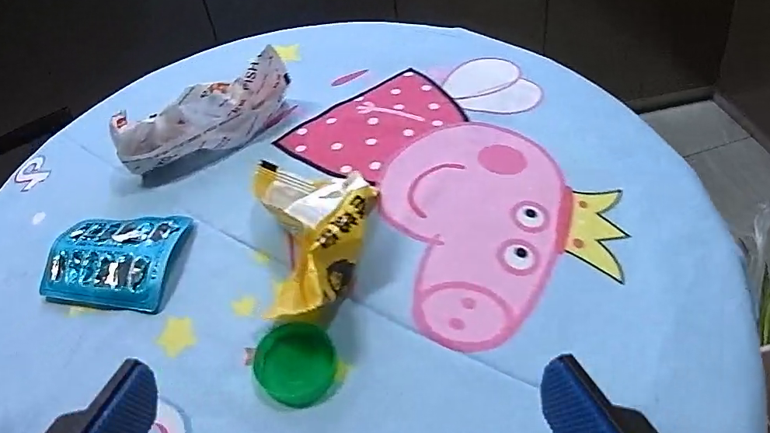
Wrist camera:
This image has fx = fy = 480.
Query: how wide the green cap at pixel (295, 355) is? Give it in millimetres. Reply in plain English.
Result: 37 millimeters, roughly.
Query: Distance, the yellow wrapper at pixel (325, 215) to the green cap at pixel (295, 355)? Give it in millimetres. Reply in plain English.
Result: About 65 millimeters, straight-line.
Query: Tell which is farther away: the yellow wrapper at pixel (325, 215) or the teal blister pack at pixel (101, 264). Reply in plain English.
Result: The teal blister pack is the farther one.
